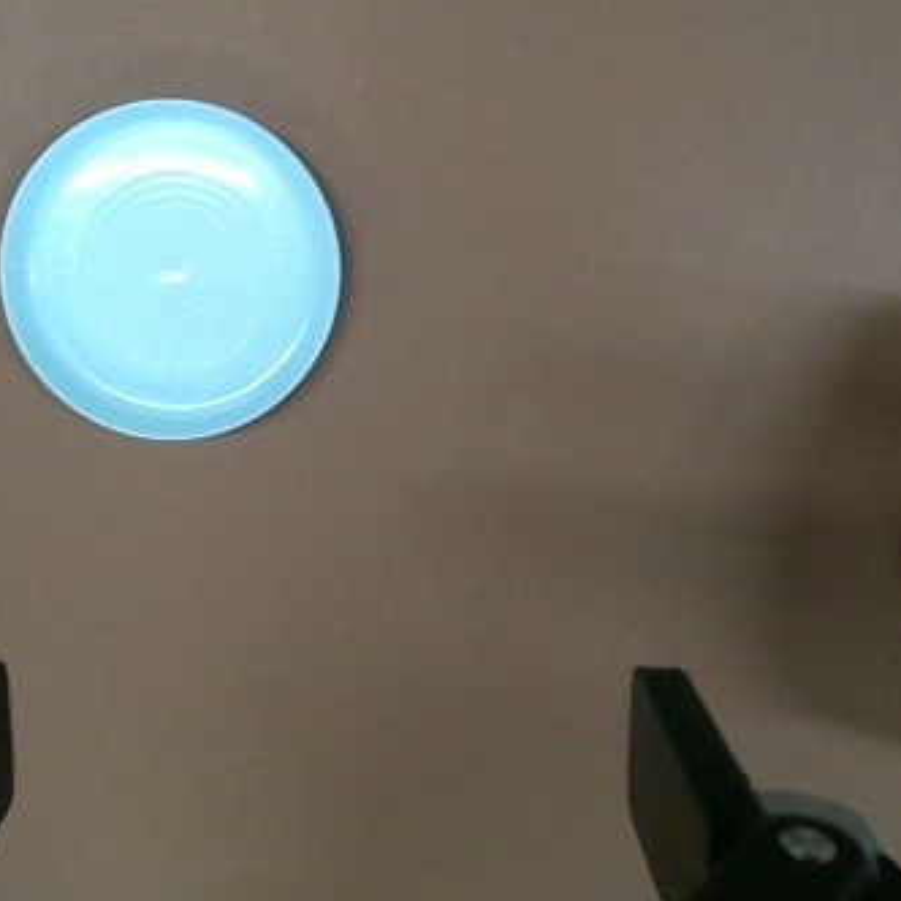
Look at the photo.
Right now, the blue plate near <175, 267> is 44.3 centimetres from the gripper tips.
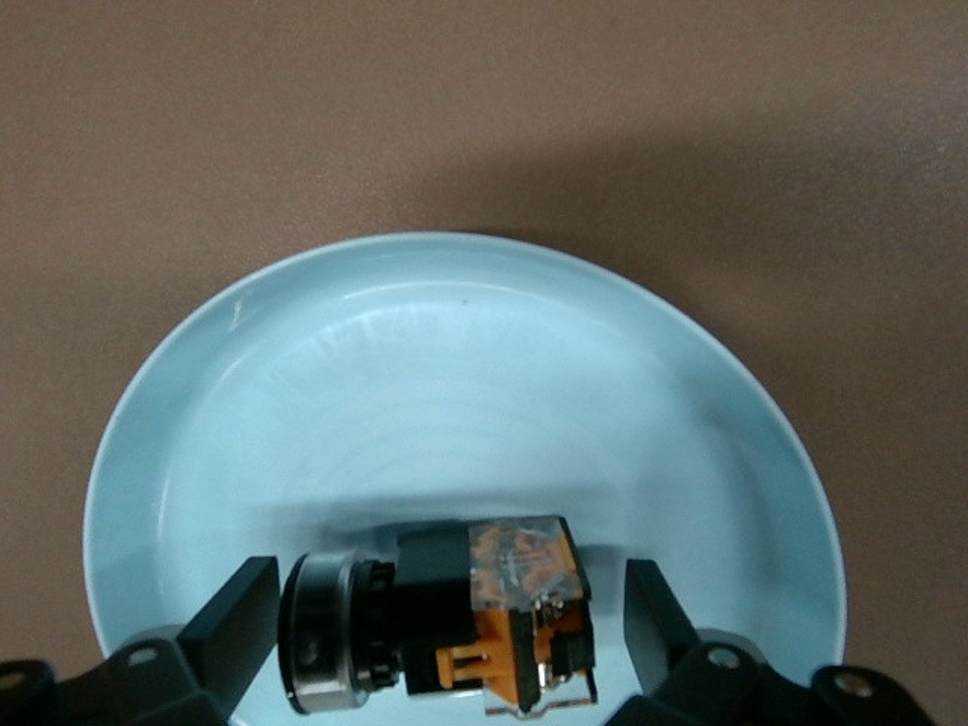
Right now, the pale blue plate near <456, 348> is 7.2 centimetres from the gripper tips.
